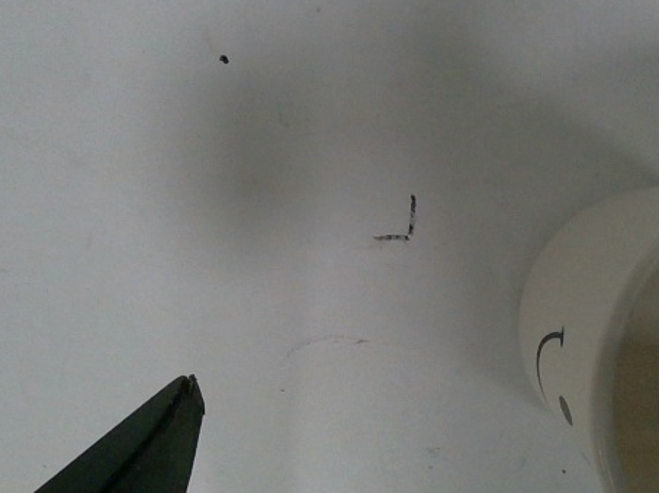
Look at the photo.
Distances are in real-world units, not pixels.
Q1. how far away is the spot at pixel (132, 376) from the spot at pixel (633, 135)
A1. About 7.1 inches

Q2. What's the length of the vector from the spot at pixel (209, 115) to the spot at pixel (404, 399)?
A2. About 4.4 inches

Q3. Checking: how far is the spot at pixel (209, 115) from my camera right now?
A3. About 7.5 inches

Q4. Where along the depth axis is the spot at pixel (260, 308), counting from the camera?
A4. About 7.5 inches

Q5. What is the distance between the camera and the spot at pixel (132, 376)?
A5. About 7.6 inches

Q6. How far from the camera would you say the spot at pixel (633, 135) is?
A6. About 7.1 inches

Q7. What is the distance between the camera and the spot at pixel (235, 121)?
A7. About 7.4 inches

